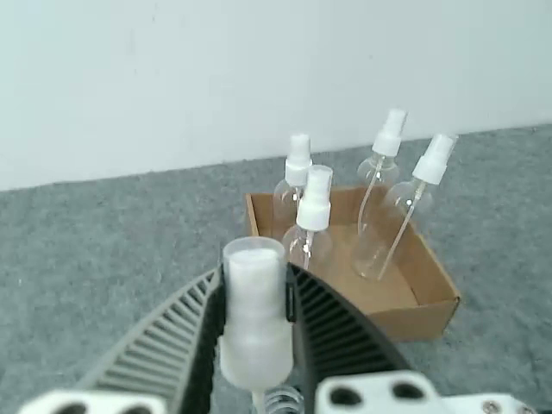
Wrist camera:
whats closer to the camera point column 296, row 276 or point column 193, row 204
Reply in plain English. Point column 296, row 276 is nearer the lens.
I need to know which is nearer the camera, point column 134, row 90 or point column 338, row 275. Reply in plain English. Point column 338, row 275 is closer.
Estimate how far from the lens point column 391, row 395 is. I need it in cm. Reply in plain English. Around 7.0 centimetres.
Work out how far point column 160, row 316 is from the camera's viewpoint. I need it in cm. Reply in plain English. It's 9.8 centimetres away.
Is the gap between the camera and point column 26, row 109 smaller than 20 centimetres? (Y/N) N
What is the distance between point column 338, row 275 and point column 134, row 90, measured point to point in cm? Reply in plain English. About 31.5 centimetres, straight-line.
